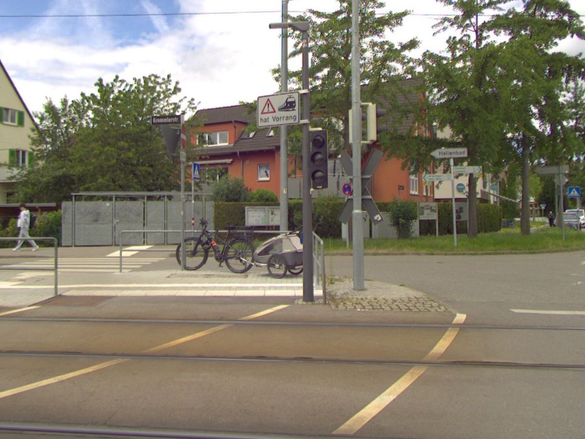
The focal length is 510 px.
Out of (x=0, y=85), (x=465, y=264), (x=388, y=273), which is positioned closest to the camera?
(x=388, y=273)

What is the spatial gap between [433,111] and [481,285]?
33.1 ft

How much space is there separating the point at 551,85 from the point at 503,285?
15.8 meters

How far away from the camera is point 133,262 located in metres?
14.2

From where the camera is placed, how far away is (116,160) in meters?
25.0

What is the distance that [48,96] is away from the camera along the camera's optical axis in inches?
1023

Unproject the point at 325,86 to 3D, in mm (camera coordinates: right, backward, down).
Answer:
(1084, -17519, -4386)

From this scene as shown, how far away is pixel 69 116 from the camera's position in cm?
2650

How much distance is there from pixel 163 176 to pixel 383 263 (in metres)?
16.3

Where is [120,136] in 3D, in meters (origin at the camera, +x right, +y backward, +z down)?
(-8.67, -24.69, -3.98)

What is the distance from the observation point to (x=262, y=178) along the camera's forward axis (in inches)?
1430

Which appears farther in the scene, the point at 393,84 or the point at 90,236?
the point at 90,236

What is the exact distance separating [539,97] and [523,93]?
3.42 m

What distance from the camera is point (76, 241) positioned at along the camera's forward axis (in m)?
20.4

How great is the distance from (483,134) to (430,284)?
11.7 metres

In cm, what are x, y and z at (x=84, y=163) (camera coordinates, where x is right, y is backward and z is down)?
(-1022, -2387, -260)

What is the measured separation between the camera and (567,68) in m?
25.4

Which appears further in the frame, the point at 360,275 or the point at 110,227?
the point at 110,227

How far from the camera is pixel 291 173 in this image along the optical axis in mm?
33571

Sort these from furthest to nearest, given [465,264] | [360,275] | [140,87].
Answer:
1. [140,87]
2. [465,264]
3. [360,275]

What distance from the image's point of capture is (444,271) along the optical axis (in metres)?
12.1

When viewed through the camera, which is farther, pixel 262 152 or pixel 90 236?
pixel 262 152

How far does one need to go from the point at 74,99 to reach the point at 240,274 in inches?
699
